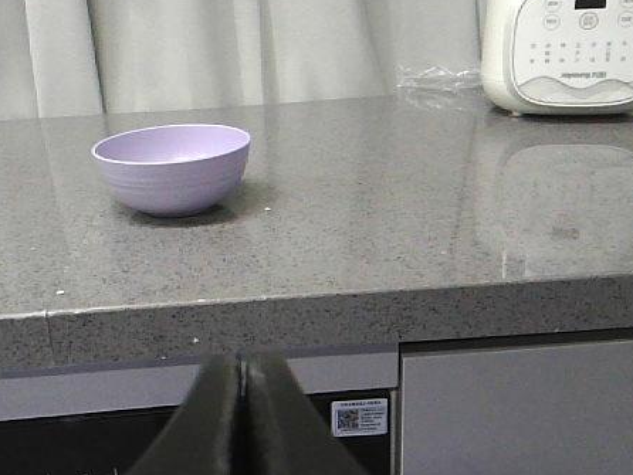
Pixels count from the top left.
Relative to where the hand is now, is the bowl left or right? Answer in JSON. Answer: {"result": "left"}
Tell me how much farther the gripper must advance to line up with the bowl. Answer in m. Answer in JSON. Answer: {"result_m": 0.421}
